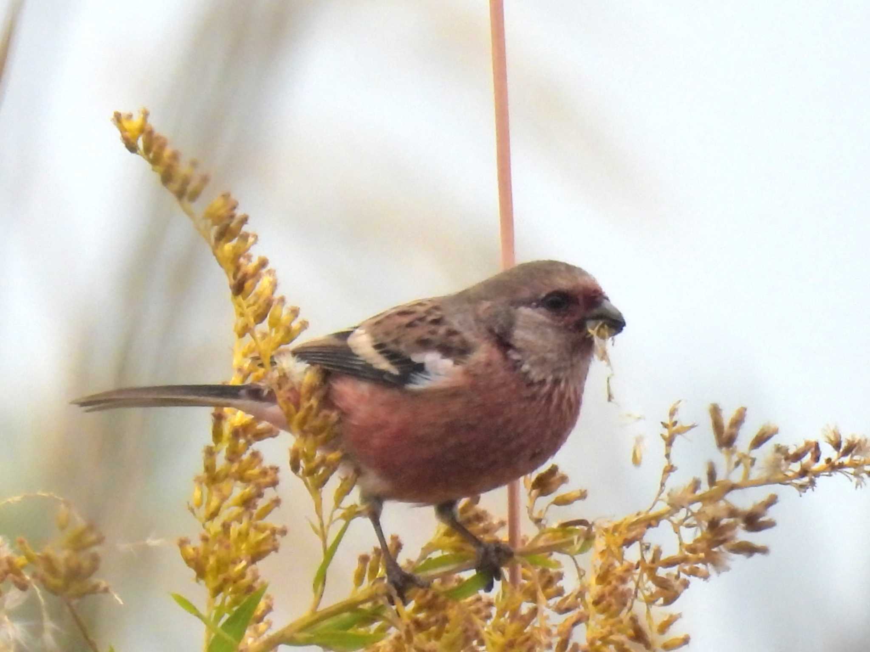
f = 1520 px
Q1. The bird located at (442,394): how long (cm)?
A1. 14.8 centimetres

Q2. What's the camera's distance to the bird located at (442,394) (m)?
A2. 0.404 metres

